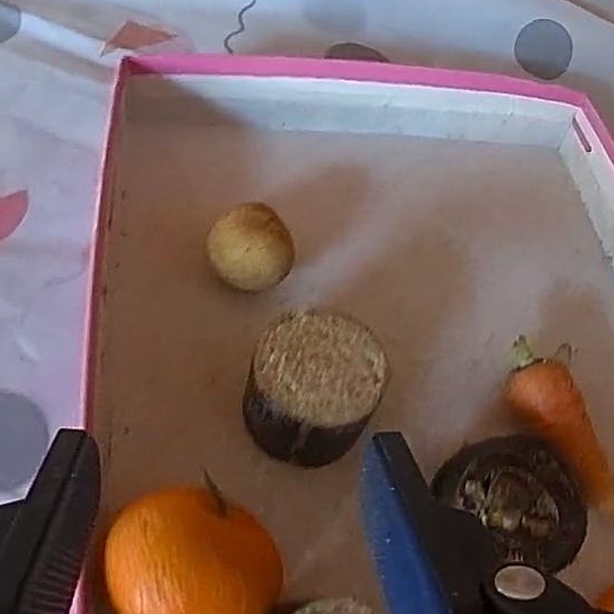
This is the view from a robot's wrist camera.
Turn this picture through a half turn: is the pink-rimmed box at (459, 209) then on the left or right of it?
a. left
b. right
a.
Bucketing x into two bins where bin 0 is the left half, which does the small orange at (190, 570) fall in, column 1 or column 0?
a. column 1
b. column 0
b.
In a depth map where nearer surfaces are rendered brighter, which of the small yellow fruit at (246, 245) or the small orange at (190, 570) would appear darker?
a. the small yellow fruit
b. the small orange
a.
